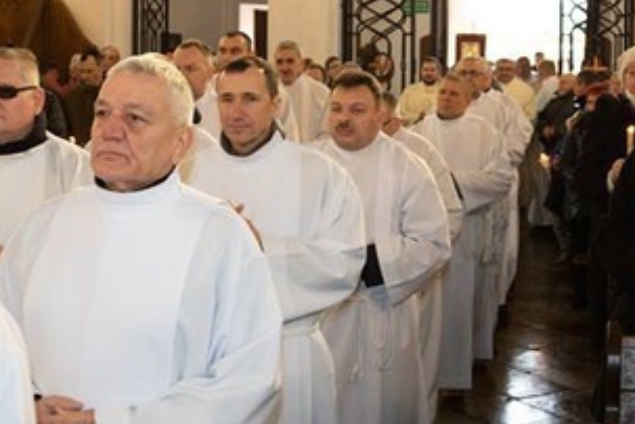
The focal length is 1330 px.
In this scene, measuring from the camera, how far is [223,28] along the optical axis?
75.2ft

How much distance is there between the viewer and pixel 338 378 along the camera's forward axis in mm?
5694

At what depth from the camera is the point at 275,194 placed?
5.17 m

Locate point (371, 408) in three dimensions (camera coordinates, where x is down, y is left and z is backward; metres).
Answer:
(0.85, -0.24, -5.85)

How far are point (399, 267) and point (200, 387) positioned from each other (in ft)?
8.81

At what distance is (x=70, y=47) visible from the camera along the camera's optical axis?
1683cm

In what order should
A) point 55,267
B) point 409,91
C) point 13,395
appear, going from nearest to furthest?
1. point 13,395
2. point 55,267
3. point 409,91

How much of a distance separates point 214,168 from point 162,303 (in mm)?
1836

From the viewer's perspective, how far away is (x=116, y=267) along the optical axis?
3.56 metres

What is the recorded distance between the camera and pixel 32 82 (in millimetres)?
5184

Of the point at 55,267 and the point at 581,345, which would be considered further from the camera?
the point at 581,345

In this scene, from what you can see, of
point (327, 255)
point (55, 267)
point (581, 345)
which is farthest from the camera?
point (581, 345)

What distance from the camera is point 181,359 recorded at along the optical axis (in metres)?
3.54

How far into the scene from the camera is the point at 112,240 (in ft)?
11.8

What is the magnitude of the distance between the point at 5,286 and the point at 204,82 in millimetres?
5281

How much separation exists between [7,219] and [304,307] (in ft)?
4.09

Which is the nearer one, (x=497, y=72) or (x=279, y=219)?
(x=279, y=219)

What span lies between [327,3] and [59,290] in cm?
1311

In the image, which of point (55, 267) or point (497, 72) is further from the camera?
point (497, 72)

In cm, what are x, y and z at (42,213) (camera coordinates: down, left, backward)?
(0, 79, -382)

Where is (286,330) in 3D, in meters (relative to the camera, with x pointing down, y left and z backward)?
(0.43, 0.11, -4.83)

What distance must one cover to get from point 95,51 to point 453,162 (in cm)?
689

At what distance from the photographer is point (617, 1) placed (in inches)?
661
